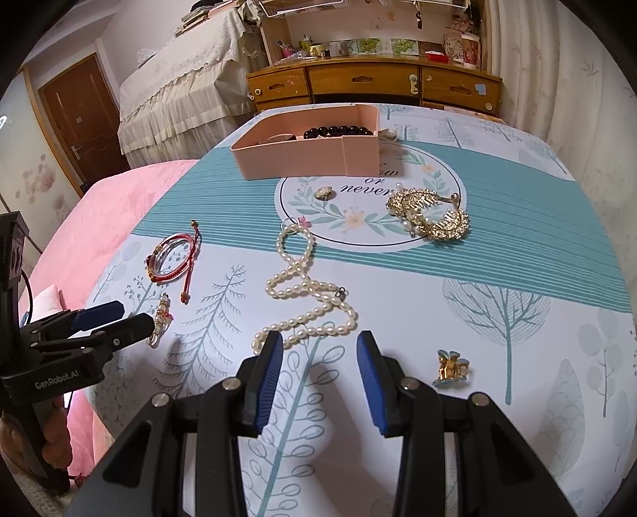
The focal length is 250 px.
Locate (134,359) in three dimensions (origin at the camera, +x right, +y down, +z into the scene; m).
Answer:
(-0.164, 0.076, 0.160)

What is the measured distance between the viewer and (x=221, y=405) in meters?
0.07

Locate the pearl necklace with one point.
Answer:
(307, 286)

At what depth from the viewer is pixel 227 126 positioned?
1.09 metres

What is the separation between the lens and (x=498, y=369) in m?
0.11

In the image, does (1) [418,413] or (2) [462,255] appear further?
(2) [462,255]

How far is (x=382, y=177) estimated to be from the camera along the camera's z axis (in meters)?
0.24

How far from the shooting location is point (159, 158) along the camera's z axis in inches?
55.87

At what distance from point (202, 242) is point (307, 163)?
14.2 centimetres

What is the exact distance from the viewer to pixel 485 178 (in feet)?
0.72

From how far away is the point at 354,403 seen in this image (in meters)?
0.12

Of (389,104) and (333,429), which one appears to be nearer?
(333,429)

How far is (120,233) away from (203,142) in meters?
0.98

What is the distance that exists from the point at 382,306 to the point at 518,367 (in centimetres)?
10.7

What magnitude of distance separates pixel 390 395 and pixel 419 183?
22.1 centimetres

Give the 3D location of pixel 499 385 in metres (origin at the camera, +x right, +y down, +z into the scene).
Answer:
(0.111, 0.069, 0.108)

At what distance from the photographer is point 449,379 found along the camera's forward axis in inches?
4.40
